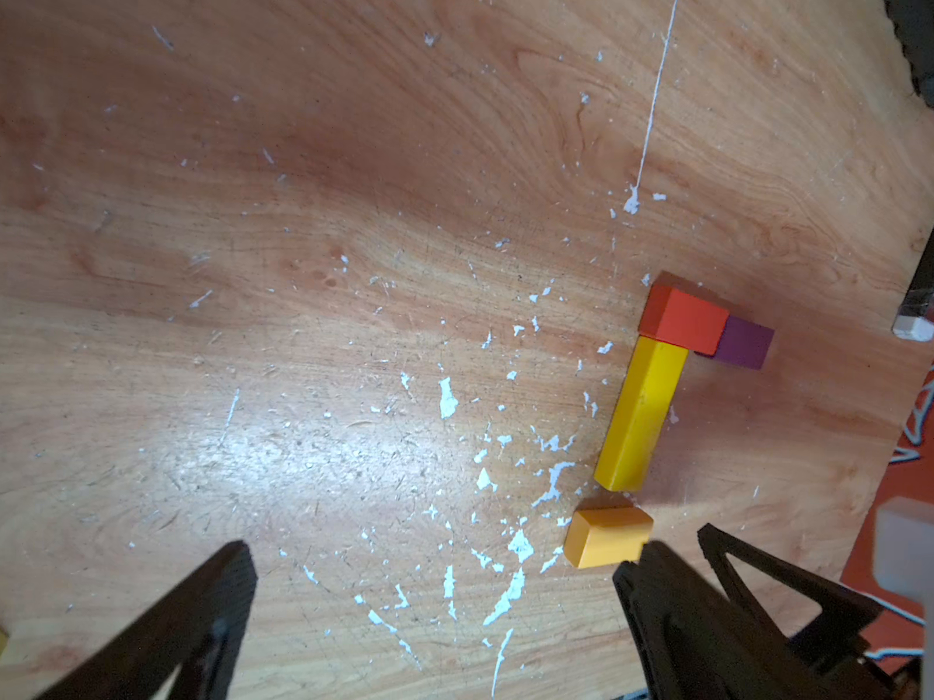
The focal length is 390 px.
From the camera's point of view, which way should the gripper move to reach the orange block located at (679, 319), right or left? right
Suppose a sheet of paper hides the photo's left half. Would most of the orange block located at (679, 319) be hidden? no
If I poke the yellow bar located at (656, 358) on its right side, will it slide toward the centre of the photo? yes
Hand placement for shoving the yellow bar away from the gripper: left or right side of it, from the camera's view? left
